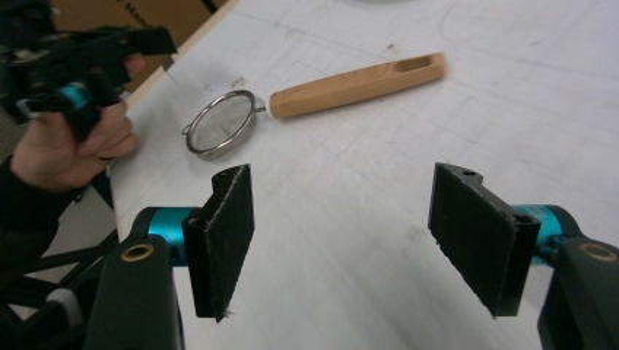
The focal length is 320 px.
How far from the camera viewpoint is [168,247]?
0.227ft

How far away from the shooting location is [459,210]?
8.7 centimetres

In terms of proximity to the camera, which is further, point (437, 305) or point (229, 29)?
point (229, 29)

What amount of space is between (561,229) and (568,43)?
144 mm

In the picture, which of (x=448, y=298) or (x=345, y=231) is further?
(x=345, y=231)

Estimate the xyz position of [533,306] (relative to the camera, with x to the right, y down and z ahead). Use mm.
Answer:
(81, 48, 114)

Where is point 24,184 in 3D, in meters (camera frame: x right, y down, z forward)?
(-0.269, 0.009, 0.297)

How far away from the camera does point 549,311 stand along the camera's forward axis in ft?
0.220

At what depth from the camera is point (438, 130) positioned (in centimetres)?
17.3

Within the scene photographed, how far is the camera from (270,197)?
0.210 metres

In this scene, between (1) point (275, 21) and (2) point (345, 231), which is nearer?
(2) point (345, 231)

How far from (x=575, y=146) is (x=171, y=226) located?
0.161 m

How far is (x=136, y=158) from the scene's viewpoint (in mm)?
339

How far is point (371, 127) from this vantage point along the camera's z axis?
0.652 feet

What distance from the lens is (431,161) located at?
166 millimetres

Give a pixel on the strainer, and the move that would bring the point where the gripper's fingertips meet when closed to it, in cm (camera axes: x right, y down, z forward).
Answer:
(219, 123), offset (-9.1, -5.4, 18.1)

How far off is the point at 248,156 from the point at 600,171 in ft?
0.662

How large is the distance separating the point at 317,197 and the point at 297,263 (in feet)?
0.132
